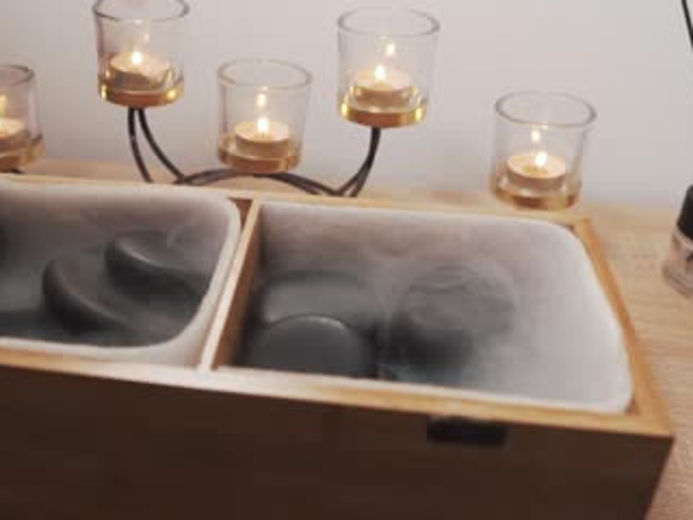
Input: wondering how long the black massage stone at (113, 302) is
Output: 0.070 meters
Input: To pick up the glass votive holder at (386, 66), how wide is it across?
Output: 0.051 meters
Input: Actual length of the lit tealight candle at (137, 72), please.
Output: 0.036 meters
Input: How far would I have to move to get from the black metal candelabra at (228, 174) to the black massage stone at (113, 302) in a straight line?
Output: 0.195 meters
